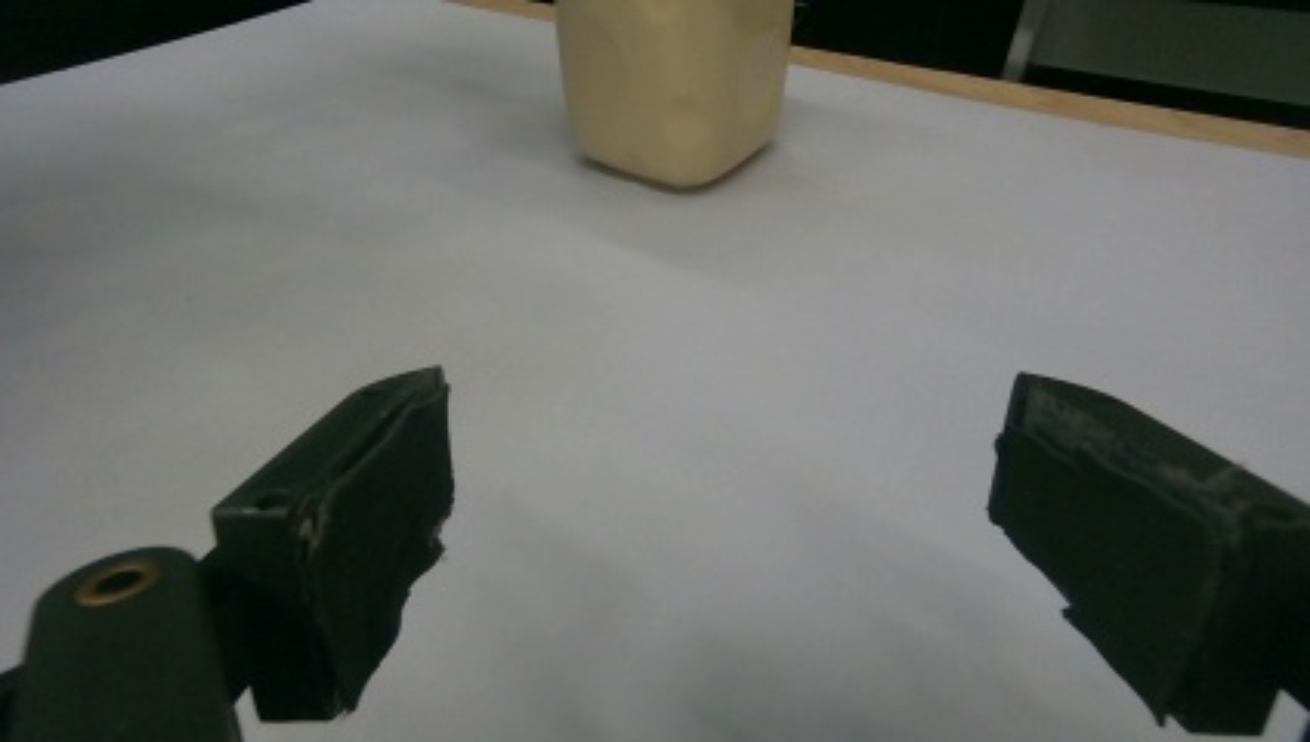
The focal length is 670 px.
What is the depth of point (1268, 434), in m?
0.18
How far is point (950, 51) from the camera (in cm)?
153.7
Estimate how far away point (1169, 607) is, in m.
0.07
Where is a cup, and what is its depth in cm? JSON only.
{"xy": [675, 75], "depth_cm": 25.7}
